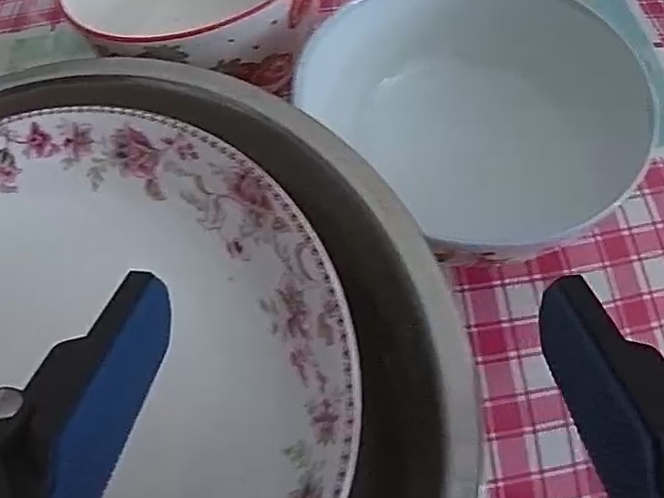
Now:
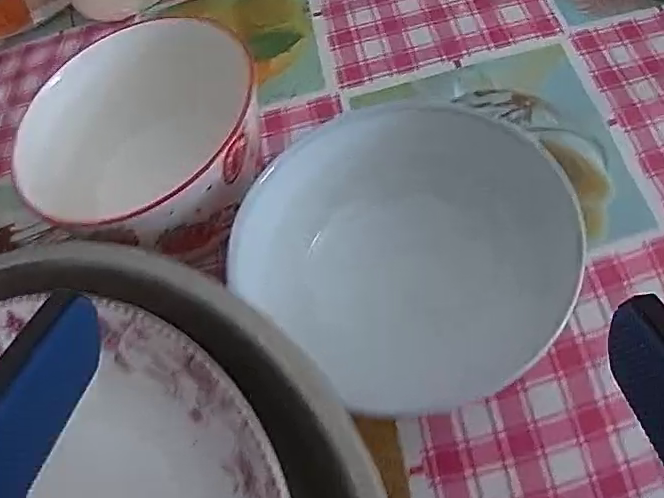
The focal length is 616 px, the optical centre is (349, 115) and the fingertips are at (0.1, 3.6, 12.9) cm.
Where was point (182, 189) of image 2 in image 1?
[246, 16]
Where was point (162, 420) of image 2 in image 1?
[193, 254]
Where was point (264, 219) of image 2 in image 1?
[333, 55]
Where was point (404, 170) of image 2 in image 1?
[477, 34]
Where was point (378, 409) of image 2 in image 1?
[449, 239]
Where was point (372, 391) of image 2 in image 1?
[441, 222]
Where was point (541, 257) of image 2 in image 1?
[607, 131]
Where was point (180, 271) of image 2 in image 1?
[244, 90]
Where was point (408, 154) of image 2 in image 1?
[482, 20]
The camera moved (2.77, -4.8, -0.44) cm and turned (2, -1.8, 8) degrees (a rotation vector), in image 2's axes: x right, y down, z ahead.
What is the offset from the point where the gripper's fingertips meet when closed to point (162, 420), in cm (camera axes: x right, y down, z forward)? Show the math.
Same point in image 1: (193, 254)
Lens distortion: too large to triangulate
Estimated depth ≈ 18.0 cm
Right of the camera ≈ -6.2 cm
Down from the camera ≈ 10.1 cm
From the fingertips = (right, down, depth) - fingertips = (-6.2, 10.1, 18.0) - (0.1, 3.6, 12.9) = (-6.3, 6.5, 5.1) cm
If I closed now, would that point be between the fingertips? no
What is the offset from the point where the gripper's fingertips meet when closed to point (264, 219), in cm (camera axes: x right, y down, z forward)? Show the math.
Same point in image 1: (333, 55)
Lens distortion: small
With the camera's turn undone = (333, 55) rotated by (-2, 1.8, -8) degrees = (346, 78)
Parallax in y = 78 - 219 = -141 px
Pixels from centre = 78 - 115 = -37 px
Depth = (focal length · move down - pixels from centre · move ahead) / parallax = (616 · (-4.8) - (-37) · (-0.44)) / (-141) = (-2956.8 - 16.28) / (-141) = -2973.08 / (-141) = 21.1 cm
Right of the camera = (x - centre x) · depth / focal length = (264 - 349) · 21.1 / 616 = -2.9 cm
Down from the camera = (y - centre y) · depth / focal length = (219 - 115) · 21.1 / 616 = 3.6 cm
From the fingertips = (right, down, depth) - fingertips = (-2.9, 3.6, 21.1) - (0.1, 3.6, 12.9) = (-3.0, 0.0, 8.2) cm
If I closed now, would that point be between the fingertips? no
